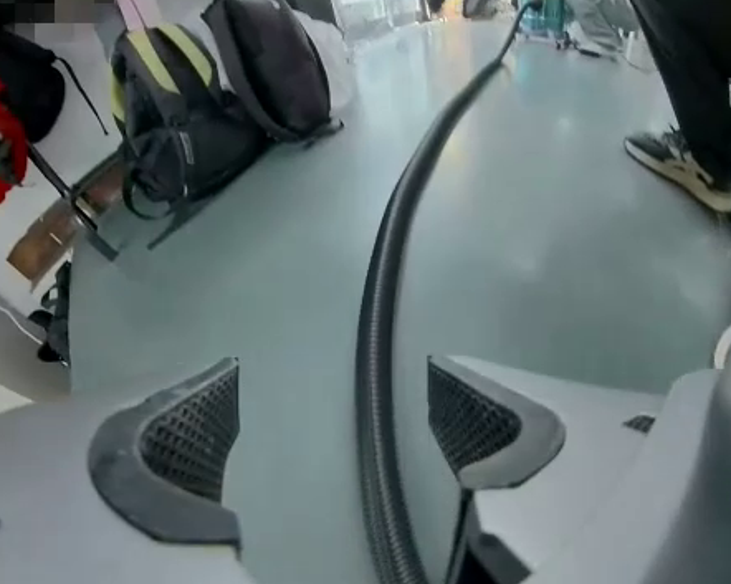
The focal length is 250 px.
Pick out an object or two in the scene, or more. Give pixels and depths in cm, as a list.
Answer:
- hose [387,315]: 29.2 cm
- yellow-striped bag [177,93]: 32.1 cm

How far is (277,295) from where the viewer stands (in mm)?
341

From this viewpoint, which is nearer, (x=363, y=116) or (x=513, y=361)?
(x=513, y=361)

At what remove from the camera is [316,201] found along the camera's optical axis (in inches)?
17.08

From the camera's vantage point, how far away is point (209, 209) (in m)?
0.479

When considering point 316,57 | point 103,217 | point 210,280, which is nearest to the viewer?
point 210,280

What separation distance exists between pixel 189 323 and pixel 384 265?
1.003 ft

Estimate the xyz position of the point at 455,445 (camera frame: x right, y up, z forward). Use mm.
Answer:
(40, -69, 105)

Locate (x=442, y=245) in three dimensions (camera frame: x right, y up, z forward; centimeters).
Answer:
(10.8, 6.2, 34.0)

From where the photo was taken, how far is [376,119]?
1.905 feet

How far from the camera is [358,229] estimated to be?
383 millimetres

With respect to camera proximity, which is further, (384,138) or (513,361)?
(384,138)

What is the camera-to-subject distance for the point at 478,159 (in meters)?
0.425

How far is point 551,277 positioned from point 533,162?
0.866 feet

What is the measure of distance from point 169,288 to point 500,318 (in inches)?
20.22

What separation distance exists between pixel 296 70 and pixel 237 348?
0.613m

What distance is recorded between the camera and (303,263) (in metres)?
0.364

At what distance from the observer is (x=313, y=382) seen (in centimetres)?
27.7
